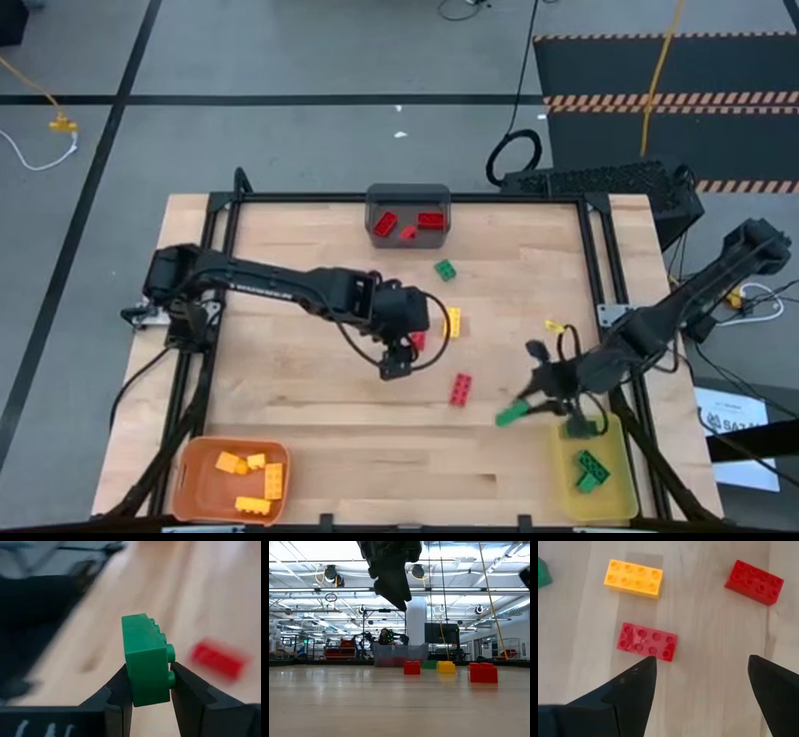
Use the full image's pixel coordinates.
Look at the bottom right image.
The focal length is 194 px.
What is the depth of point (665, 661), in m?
0.233
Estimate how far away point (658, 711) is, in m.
0.226
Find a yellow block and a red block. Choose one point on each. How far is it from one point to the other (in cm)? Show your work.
Yellow block: pixel (633, 578), depth: about 22.3 cm
Red block: pixel (647, 641), depth: about 21.8 cm
Difference across the image: about 7.5 cm
Depth difference = 22.3 - 21.8 = 0.5 cm
Distance = sqrt(difference across the image^2 + depth difference^2) = sqrt(7.5^2 + 0.5^2) = 7.5 cm
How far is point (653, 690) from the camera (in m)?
0.099
